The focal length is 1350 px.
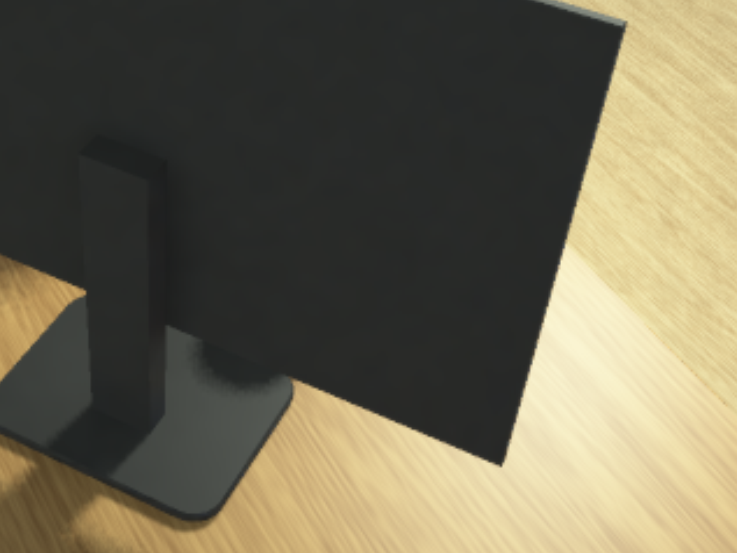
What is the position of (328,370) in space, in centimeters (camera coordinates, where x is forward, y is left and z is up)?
(97.8, 2.9, -6.8)

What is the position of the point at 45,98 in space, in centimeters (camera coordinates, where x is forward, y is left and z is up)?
(92.2, 22.6, 12.4)

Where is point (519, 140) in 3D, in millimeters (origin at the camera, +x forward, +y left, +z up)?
(780, -85, 78)

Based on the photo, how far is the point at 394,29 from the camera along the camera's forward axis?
76.5 centimetres

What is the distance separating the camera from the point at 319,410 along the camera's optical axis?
1.13 m

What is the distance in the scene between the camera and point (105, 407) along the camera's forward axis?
1.08m

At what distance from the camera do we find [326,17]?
2.557ft

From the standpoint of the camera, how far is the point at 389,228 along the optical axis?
0.86m

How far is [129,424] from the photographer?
1083 mm

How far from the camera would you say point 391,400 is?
0.97m

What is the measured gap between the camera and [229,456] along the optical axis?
1.07 meters

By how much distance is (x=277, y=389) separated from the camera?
44.41 inches
